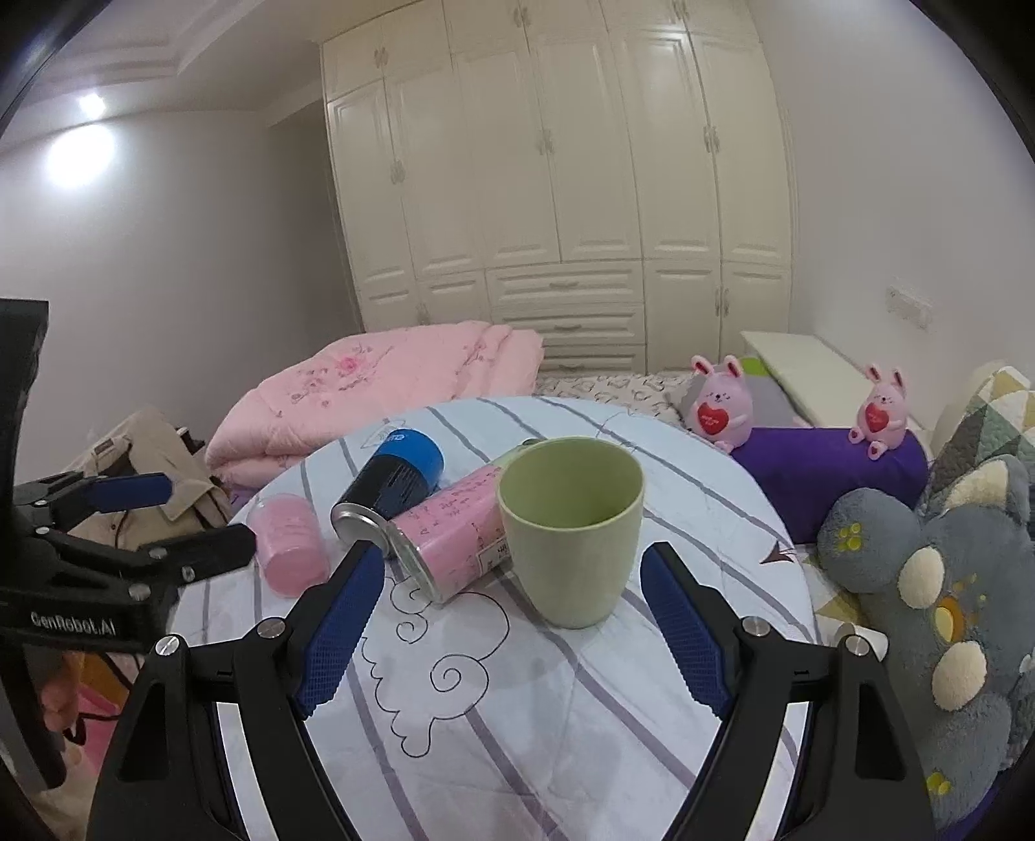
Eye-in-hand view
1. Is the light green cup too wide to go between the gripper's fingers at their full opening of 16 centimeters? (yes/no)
No.
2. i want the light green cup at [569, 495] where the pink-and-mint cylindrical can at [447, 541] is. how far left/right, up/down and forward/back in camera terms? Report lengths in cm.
left by 7.5, down by 2.9 and back by 0.1
